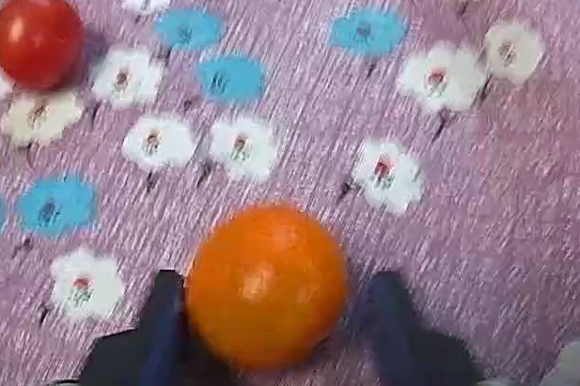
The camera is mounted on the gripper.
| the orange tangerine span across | 3 cm |
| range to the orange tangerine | 11 cm |
